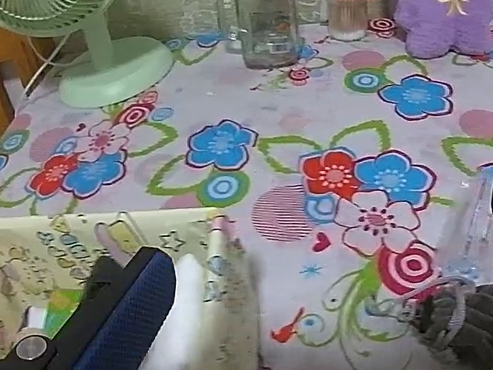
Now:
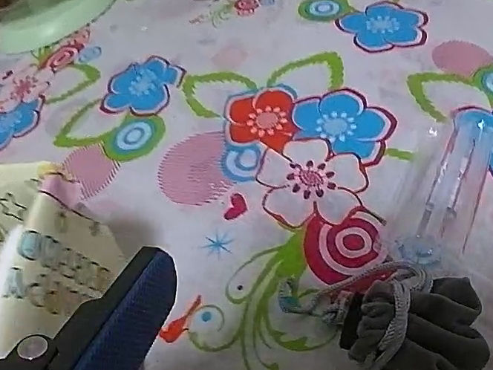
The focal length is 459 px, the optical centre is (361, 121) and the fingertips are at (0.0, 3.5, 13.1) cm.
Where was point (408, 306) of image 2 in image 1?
[464, 301]
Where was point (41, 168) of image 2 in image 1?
[210, 212]
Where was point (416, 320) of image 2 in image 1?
[470, 310]
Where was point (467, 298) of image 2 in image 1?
out of view
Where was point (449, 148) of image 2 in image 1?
[480, 196]
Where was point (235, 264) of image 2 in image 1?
[327, 284]
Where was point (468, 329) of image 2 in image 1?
out of view
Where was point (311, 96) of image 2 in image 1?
[367, 156]
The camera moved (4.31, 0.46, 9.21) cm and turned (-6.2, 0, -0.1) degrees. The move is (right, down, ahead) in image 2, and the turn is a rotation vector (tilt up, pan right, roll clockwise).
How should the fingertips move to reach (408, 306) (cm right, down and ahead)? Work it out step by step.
In image 1: (464, 301)
Lens distortion: too large to triangulate
Depth by eye: about 17.5 cm
Right of the camera: about 1.9 cm
Down from the camera: about 7.5 cm
From the fingertips = (right, down, depth) - fingertips = (1.9, 7.5, 17.5) - (0.0, 3.5, 13.1) = (1.9, 4.0, 4.4) cm
Between the fingers? no
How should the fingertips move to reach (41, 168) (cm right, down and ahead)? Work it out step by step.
In image 1: (210, 212)
Lens distortion: too large to triangulate
Depth by eye: about 14.6 cm
Right of the camera: about -12.4 cm
Down from the camera: about 1.8 cm
From the fingertips = (right, down, depth) - fingertips = (-12.4, 1.8, 14.6) - (0.0, 3.5, 13.1) = (-12.4, -1.7, 1.5) cm
Between the fingers? no
